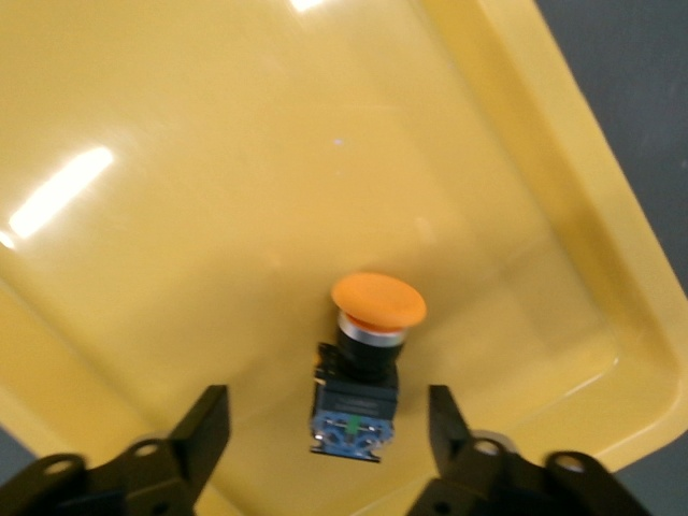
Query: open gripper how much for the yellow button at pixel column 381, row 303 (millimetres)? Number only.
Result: 39
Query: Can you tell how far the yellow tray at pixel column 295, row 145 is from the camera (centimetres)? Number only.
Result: 17.2
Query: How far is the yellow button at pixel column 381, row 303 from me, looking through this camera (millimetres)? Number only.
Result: 161
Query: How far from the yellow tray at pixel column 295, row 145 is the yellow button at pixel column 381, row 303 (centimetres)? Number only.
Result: 7.4
